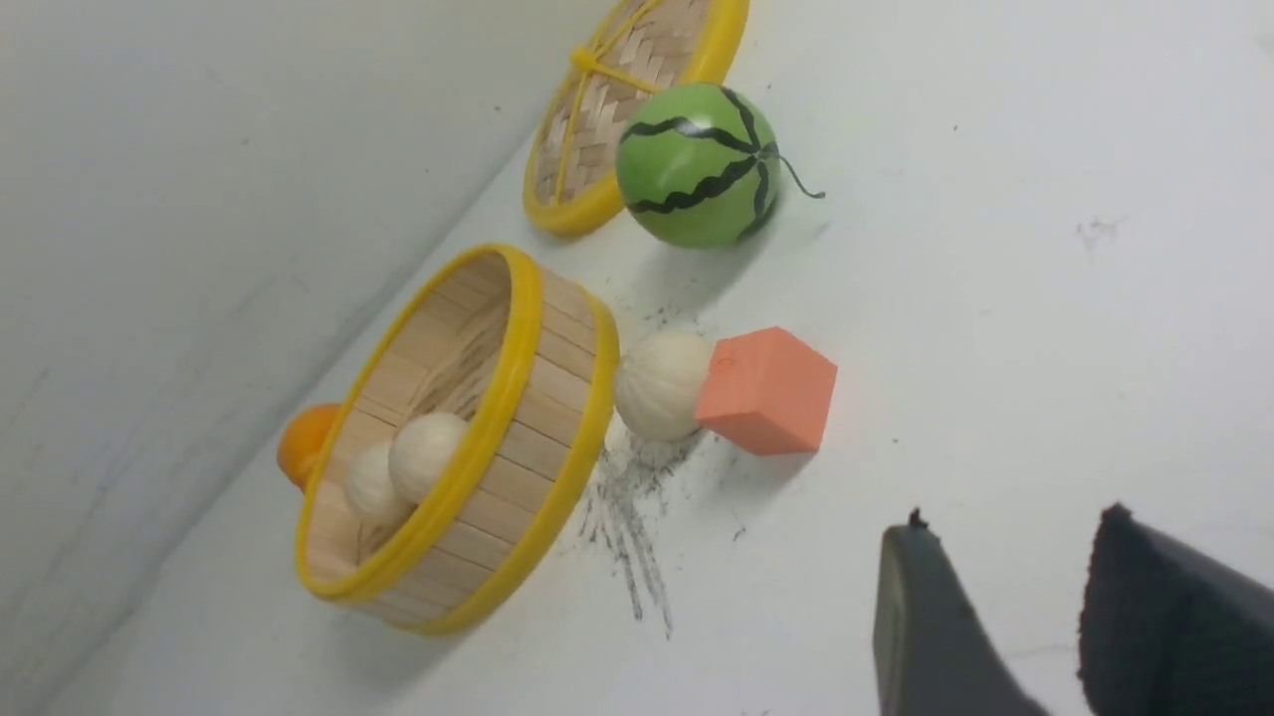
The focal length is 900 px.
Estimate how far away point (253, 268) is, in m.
0.855
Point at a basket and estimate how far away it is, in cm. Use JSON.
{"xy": [471, 366], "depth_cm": 56.0}
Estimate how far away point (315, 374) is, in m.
0.951
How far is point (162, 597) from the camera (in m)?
1.050
